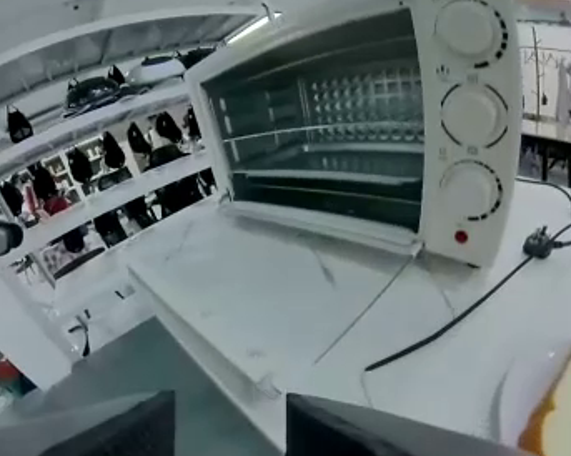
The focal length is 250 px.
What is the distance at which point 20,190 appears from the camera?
41.43 inches

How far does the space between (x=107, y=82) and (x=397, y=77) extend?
131.5 cm

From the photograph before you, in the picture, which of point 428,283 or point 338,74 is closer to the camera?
point 428,283

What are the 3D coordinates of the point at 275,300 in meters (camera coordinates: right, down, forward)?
(-0.009, 0.073, 0.247)

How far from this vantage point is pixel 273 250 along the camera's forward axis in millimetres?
341

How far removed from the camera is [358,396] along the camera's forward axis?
14.4 cm

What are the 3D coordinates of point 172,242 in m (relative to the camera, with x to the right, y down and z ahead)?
(-0.206, 0.022, 0.429)

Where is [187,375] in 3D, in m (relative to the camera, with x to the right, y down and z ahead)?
(-0.426, 0.663, 0.943)

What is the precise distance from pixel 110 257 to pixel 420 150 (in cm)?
173.3

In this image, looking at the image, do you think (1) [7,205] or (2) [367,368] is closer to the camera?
(2) [367,368]

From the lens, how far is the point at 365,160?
46.4cm

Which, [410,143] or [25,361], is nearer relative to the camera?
[410,143]

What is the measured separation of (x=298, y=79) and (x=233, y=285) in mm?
444

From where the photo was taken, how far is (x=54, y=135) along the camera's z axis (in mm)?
803

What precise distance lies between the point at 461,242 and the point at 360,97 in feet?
1.148

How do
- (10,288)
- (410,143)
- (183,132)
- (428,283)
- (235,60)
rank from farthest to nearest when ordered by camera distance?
(183,132) > (10,288) > (410,143) > (235,60) > (428,283)

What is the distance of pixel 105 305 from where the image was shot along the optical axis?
168.4cm

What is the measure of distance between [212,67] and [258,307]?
338 mm

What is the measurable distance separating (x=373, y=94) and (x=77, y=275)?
1.808 m

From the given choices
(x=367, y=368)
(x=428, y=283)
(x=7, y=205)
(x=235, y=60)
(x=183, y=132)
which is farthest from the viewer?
(x=183, y=132)

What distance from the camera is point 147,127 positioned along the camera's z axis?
5.262ft

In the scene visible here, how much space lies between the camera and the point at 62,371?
36.54 inches

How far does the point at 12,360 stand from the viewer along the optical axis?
0.683 metres
